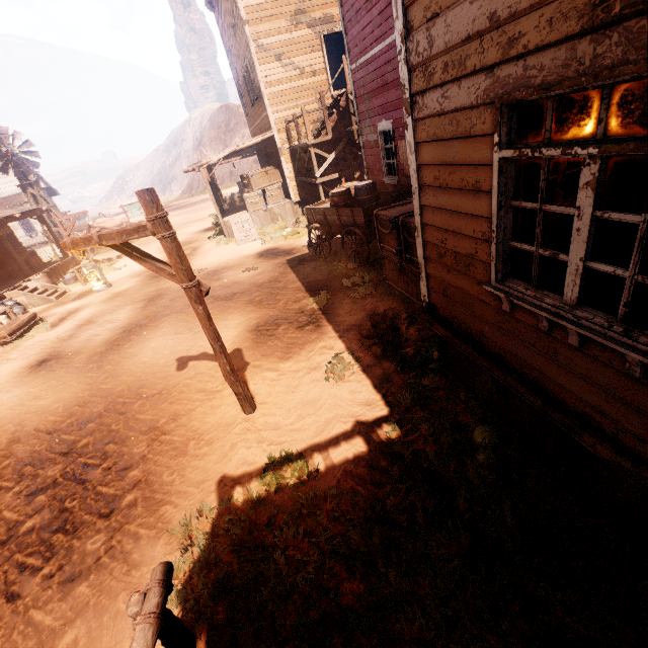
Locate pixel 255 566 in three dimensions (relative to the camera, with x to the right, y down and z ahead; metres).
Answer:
(-0.65, 2.29, 3.06)

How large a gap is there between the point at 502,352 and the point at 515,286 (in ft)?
2.64

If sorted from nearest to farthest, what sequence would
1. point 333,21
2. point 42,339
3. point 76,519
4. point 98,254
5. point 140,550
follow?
point 140,550
point 76,519
point 42,339
point 333,21
point 98,254

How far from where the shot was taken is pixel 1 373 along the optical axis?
8.98 metres

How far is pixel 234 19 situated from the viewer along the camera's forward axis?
49.4ft

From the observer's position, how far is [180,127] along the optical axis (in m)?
72.6

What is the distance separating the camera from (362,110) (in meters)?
10.5

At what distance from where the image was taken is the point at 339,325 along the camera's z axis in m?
6.82

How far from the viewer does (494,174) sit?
254 centimetres

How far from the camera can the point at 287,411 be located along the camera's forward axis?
4984 millimetres

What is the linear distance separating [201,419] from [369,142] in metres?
10.1

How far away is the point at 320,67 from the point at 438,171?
1556cm

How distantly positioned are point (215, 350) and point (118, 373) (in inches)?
169

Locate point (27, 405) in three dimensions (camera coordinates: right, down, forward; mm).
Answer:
(-6473, 1782, 7082)

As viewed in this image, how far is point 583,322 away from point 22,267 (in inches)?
829

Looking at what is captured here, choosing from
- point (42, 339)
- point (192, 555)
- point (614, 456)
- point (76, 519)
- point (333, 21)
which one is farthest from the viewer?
point (333, 21)

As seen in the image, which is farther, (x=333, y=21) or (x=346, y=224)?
(x=333, y=21)

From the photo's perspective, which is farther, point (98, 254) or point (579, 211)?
point (98, 254)

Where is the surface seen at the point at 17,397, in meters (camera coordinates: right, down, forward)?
(-7.10, 1.70, 7.51)

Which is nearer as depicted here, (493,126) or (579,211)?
(579,211)

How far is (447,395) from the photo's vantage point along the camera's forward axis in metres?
4.47

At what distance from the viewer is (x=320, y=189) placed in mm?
13453

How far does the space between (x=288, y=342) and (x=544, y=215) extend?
16.7 ft
